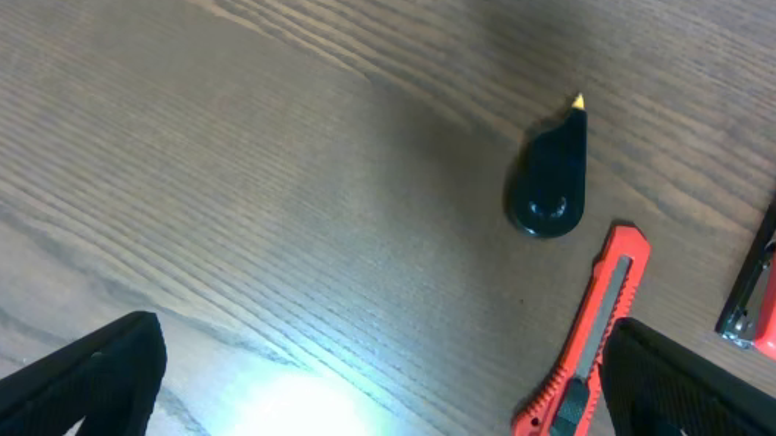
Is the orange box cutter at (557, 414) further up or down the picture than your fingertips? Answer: down
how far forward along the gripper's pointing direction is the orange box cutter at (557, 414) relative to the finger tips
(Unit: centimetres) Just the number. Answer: 11.3
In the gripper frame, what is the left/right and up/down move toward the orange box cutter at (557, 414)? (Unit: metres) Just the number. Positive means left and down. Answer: (-0.103, 0.173)
